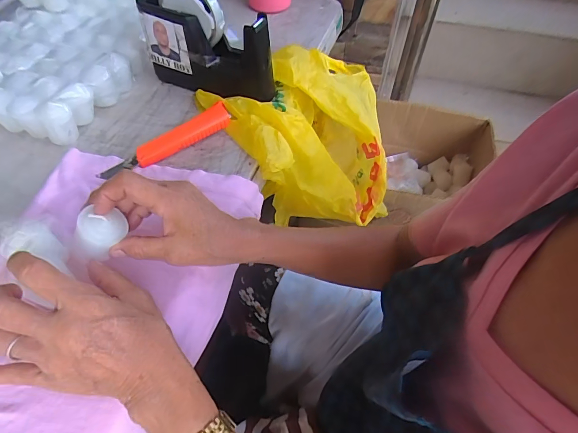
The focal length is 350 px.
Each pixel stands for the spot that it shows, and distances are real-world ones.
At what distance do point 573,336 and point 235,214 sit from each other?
0.30 meters

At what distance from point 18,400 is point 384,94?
1333 millimetres

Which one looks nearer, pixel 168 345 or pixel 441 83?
pixel 168 345

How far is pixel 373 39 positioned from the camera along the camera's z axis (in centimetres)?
78.5

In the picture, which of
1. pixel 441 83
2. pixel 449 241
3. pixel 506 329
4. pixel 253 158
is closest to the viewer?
pixel 506 329

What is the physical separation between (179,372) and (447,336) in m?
0.18

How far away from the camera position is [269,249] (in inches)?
12.65

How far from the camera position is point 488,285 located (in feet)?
0.67

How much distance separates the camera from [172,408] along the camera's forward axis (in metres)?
0.23

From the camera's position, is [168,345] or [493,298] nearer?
[493,298]

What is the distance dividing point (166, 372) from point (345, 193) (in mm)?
370

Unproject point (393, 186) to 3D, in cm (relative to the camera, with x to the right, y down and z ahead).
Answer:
(25.1, -7.1, 83.9)

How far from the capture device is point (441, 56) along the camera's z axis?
115.6 cm

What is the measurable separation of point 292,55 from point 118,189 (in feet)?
1.09

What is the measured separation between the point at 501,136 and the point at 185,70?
3.550ft

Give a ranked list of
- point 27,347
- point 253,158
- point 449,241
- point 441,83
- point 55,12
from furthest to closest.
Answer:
point 441,83, point 55,12, point 253,158, point 449,241, point 27,347

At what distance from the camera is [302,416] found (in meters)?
0.44

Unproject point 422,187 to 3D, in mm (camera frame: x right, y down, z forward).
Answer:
(324, -69, 851)

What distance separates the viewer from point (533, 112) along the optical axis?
1139 mm

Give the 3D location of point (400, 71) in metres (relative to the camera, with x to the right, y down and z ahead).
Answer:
(0.289, -0.377, 0.920)

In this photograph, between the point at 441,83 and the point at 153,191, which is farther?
the point at 441,83

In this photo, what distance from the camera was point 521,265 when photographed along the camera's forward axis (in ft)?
0.63

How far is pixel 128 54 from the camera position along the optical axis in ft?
1.65
